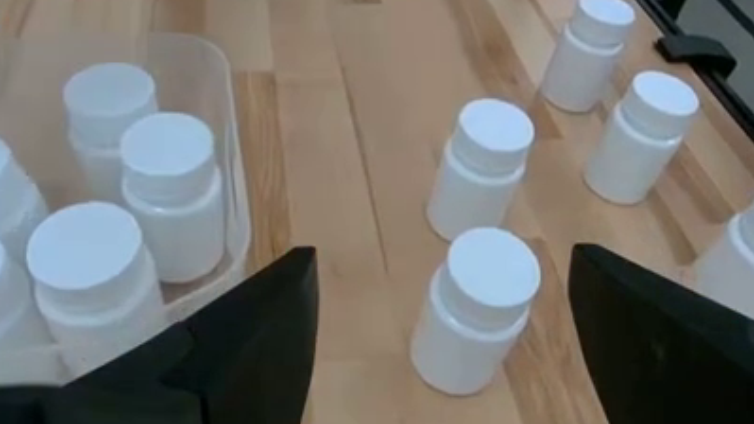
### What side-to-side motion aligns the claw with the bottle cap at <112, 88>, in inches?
left by 5.1 inches

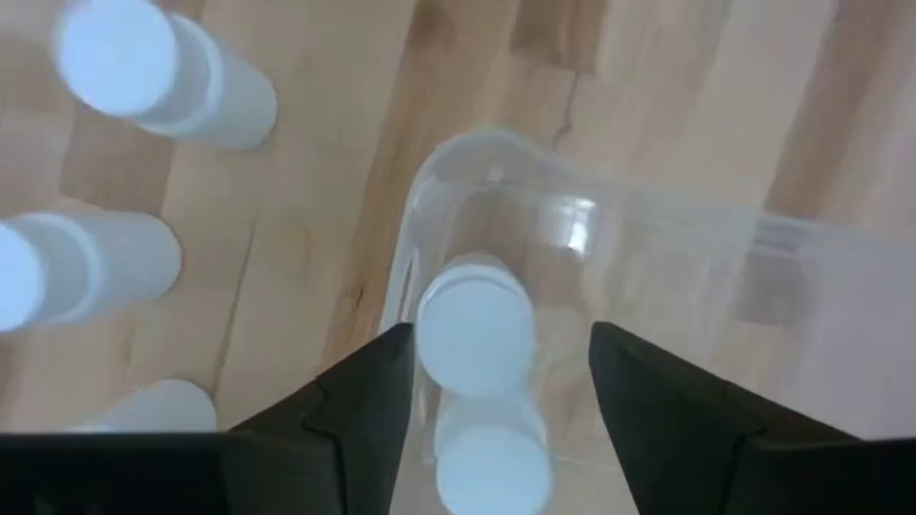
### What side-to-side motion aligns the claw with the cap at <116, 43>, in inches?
left by 4.3 inches

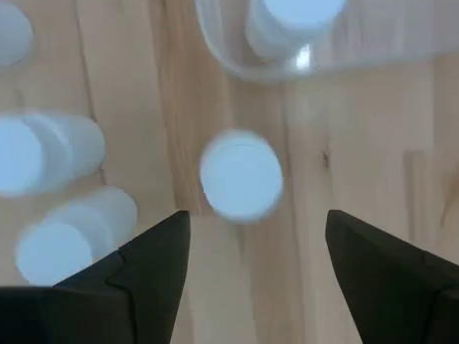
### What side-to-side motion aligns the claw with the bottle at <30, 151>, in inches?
left by 3.8 inches

